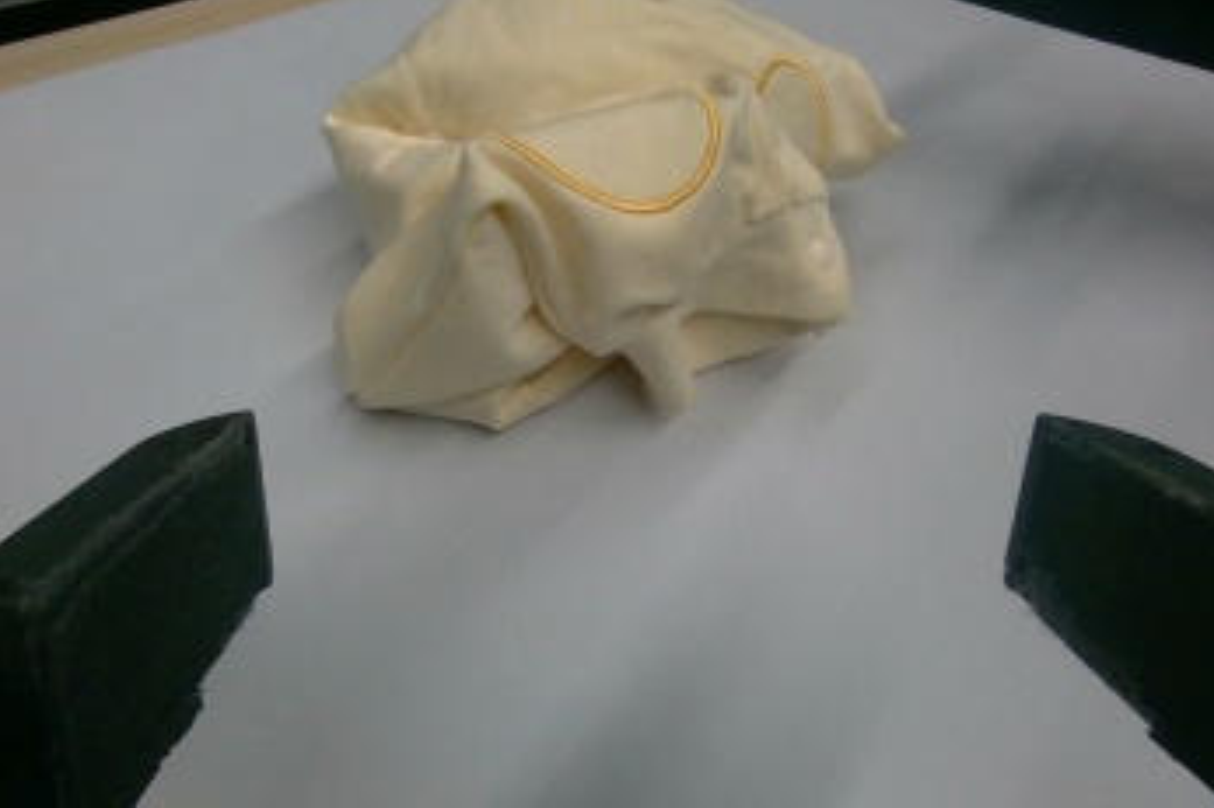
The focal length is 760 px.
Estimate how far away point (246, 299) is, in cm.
24.9
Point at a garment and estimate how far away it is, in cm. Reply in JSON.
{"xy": [593, 145], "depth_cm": 18.0}
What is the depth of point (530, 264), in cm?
17.8
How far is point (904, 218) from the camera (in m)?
0.32
